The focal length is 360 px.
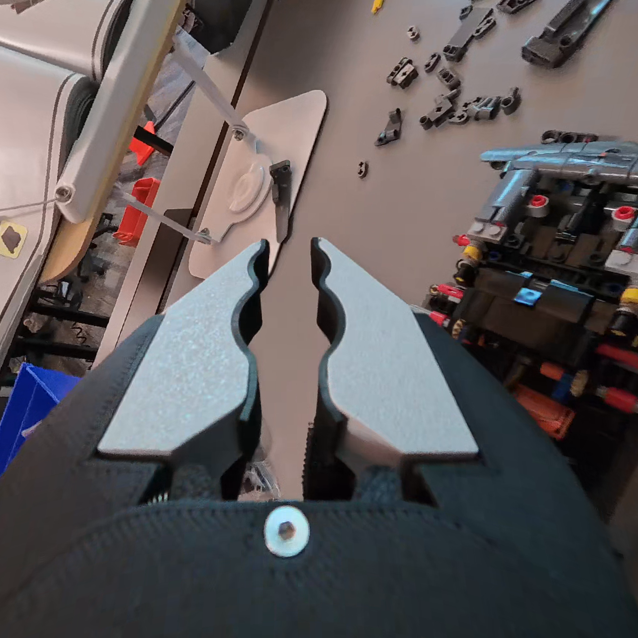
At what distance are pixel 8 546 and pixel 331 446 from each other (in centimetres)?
5.4

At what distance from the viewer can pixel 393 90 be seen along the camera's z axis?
299 millimetres

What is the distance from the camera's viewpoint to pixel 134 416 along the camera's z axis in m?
0.068

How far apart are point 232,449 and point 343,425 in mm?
23

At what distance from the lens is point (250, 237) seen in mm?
377

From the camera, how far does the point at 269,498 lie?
0.287 m

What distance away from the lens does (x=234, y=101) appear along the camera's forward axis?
48.8cm

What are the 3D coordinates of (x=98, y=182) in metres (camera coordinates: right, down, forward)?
(-0.168, -0.103, 0.250)

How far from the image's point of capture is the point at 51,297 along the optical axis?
352.4 cm

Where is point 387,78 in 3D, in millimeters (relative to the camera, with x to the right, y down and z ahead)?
(57, -208, 298)

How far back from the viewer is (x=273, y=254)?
1.138 ft

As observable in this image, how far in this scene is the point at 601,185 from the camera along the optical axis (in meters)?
0.171

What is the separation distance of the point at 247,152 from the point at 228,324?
393 millimetres

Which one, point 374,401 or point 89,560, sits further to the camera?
point 374,401

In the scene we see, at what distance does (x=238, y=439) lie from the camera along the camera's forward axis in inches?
2.89

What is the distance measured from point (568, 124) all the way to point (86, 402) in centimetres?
26.9

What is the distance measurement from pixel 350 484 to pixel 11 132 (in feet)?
1.078

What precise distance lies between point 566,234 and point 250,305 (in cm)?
15.0

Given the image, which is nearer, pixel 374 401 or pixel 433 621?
pixel 433 621

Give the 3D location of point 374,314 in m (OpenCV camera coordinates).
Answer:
(0.014, -0.002, 0.096)
